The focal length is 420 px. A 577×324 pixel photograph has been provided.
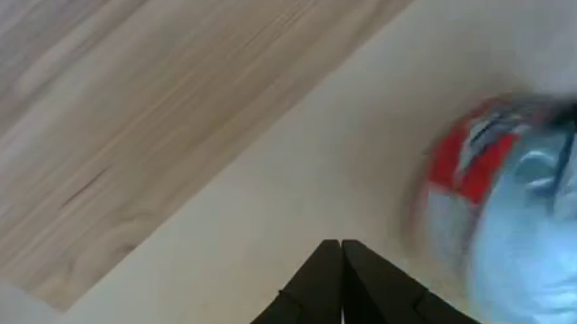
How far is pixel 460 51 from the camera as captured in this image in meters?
0.133

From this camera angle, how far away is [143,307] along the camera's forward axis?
0.128 metres

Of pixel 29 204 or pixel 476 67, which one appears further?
pixel 476 67

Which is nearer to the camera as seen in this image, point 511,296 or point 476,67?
point 511,296

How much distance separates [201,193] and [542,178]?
0.300 feet

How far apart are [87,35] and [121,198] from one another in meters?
0.042

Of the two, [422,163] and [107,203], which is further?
[422,163]

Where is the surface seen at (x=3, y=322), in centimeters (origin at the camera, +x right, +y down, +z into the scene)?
(-7.8, 4.4, 11.6)

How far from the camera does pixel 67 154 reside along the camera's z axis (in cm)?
10.7

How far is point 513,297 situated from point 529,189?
30 millimetres

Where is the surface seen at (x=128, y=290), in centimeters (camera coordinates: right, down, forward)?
(-4.7, 3.8, 12.5)

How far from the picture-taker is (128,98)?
0.107 meters

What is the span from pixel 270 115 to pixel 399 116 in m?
0.043

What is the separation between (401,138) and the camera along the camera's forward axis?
137mm

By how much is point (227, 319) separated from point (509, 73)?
5.01 inches

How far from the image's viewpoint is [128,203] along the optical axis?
0.116m

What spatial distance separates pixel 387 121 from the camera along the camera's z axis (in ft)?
0.437

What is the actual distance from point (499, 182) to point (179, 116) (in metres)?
0.085

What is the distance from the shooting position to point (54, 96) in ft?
0.334

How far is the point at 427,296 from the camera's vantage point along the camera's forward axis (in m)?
0.071

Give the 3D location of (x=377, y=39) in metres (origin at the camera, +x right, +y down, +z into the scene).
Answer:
(0.026, -0.035, 0.123)
